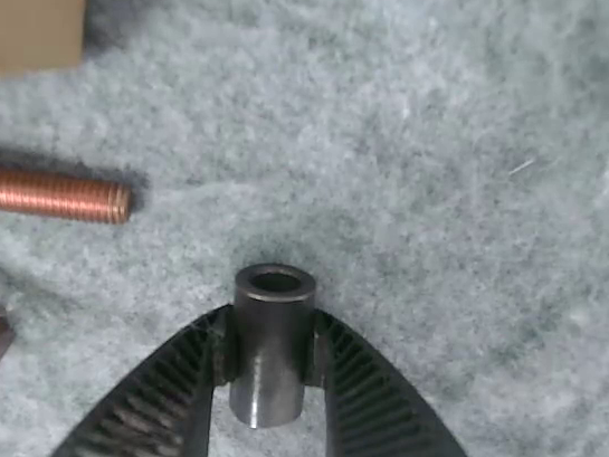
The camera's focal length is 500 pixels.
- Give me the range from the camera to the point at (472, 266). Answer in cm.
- Roughly 12.2 centimeters
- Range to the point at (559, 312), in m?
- Roughly 0.125 meters
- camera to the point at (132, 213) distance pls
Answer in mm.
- Roughly 118 millimeters
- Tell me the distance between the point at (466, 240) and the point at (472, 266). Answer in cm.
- Roughly 0.7 centimeters
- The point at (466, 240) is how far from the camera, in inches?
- Roughly 4.7 inches
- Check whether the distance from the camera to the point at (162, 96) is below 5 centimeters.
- No
